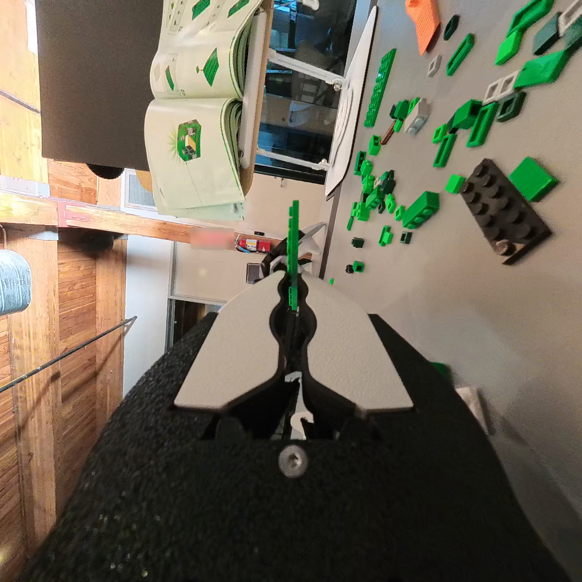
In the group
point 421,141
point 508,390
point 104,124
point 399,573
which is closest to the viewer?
point 399,573

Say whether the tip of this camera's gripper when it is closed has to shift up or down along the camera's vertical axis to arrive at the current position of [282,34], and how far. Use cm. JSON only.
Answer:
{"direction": "up", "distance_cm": 358.5}

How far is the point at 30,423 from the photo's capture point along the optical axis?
278.8cm

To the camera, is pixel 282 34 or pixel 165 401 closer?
pixel 165 401

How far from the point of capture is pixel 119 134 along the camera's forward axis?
451 mm

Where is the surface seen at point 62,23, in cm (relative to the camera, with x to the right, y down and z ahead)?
(-41.4, -48.4, 44.2)

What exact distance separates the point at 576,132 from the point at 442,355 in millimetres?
93

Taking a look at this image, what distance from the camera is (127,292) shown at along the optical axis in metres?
3.851

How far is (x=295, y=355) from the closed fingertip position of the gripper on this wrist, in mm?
116

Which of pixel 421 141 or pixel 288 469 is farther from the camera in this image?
pixel 421 141

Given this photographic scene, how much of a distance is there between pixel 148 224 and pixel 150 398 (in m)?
2.864

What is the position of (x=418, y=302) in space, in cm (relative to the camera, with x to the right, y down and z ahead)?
(7.5, 0.7, 14.3)

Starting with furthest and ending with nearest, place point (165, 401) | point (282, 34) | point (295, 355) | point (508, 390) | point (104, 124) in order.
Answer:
point (282, 34), point (104, 124), point (295, 355), point (508, 390), point (165, 401)

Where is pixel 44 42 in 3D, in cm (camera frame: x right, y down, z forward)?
(-46.1, -46.5, 45.7)

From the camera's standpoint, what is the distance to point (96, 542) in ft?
0.130

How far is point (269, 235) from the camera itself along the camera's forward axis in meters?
3.776

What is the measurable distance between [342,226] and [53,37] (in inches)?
25.34

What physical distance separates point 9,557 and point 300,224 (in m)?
5.577

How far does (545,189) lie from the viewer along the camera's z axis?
0.080m

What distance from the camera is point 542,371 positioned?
76 mm

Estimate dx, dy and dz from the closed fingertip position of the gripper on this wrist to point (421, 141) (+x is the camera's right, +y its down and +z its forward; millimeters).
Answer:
(88, -93, 23)

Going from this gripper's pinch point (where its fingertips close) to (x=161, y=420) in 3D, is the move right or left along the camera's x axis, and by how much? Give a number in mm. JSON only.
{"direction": "left", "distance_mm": 33}

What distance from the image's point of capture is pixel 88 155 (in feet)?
1.559

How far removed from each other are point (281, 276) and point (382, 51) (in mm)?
336

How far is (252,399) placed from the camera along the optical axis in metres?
0.066

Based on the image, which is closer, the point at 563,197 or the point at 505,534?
the point at 505,534

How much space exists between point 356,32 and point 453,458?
0.665 m
